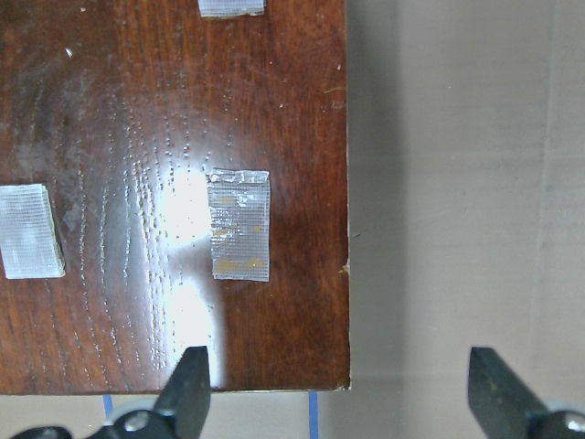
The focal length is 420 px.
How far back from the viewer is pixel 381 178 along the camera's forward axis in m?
0.420

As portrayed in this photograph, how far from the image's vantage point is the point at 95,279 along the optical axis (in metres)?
0.236

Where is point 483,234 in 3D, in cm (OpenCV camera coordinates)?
(19.1, 1.4, 42.8)

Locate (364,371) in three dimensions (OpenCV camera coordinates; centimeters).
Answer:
(7.6, 16.4, 46.3)

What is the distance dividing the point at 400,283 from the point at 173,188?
0.952 feet

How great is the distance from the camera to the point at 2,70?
21.4 cm

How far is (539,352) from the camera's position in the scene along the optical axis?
452 mm

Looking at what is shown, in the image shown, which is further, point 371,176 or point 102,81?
point 371,176

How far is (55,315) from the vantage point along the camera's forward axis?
9.49 inches

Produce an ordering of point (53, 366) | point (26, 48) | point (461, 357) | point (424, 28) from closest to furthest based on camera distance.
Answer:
point (26, 48) < point (53, 366) < point (424, 28) < point (461, 357)

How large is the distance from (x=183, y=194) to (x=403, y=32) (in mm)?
282

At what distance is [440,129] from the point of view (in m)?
0.409

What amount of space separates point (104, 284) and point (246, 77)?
13.7cm

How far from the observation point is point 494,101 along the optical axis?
15.83 inches

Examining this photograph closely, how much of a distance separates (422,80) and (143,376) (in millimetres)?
342

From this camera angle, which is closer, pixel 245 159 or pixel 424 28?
pixel 245 159

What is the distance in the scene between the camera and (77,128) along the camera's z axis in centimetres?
21.9

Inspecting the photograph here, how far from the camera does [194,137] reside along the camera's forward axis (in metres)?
0.218

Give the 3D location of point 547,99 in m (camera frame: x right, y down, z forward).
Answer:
(0.240, -0.116, 0.401)

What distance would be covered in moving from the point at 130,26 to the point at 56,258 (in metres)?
0.129

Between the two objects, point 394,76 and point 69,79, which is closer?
point 69,79

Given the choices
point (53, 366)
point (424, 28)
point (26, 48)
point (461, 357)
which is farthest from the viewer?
point (461, 357)

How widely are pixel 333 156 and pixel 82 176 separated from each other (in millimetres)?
132
